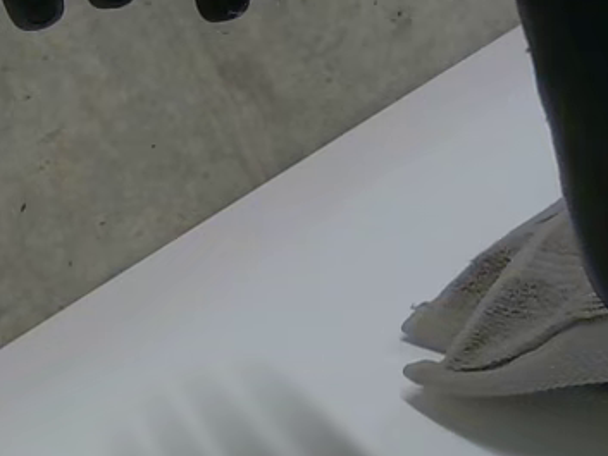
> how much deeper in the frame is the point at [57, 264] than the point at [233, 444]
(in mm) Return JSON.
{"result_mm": 310}
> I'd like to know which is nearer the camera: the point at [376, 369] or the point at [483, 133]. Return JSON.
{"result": "point at [376, 369]"}
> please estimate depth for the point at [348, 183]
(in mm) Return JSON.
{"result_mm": 548}
